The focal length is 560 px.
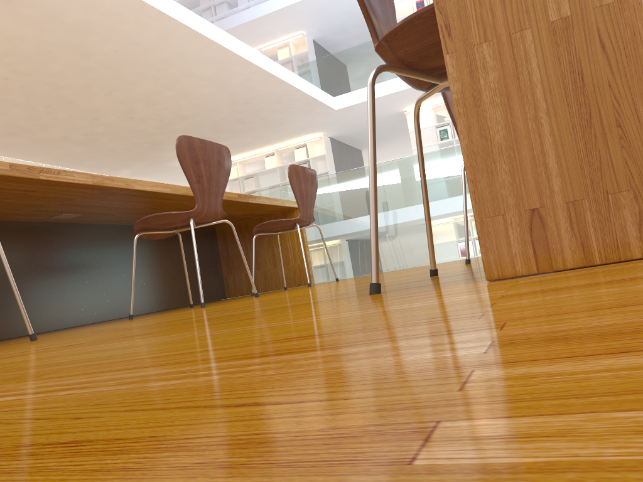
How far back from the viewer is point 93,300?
3.06m

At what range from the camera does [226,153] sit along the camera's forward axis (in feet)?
8.15

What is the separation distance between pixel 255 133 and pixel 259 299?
8.33m

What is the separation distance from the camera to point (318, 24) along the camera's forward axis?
10.5m

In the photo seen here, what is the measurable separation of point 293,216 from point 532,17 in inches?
135

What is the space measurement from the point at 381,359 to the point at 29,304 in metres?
2.88

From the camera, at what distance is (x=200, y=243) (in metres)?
4.07

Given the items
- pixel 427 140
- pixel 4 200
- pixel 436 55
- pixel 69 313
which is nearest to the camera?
pixel 436 55

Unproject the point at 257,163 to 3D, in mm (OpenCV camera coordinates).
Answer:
(-1403, -1707, 12255)

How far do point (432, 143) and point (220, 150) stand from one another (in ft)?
25.9

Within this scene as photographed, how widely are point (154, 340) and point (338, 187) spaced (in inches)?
137

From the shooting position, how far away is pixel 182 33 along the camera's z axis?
6.30 m

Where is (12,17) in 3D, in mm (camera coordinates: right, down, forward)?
(-3056, -2210, 5514)

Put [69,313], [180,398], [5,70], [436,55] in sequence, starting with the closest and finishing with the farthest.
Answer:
[180,398]
[436,55]
[69,313]
[5,70]

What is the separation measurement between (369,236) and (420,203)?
0.43 metres

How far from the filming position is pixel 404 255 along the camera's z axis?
12.7 ft

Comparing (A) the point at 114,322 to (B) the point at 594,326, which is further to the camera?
(A) the point at 114,322

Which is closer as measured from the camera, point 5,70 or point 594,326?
point 594,326

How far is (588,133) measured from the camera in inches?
23.1

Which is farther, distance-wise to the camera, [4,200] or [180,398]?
[4,200]

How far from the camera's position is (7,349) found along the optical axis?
116 cm

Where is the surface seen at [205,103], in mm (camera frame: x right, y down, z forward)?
(-1732, -2049, 8279)

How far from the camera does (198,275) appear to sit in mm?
2149
